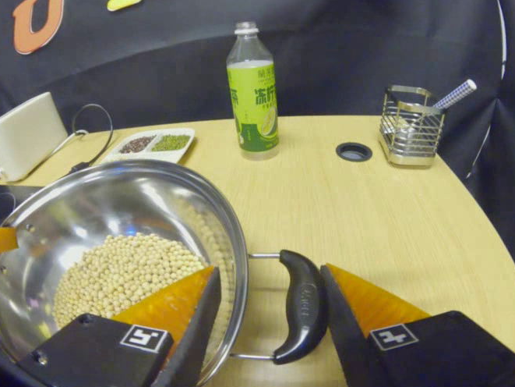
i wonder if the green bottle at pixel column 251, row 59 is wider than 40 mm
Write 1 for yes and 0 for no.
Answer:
1
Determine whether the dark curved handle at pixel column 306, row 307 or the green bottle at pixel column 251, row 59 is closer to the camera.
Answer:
dark curved handle
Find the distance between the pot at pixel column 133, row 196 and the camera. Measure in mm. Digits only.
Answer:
225
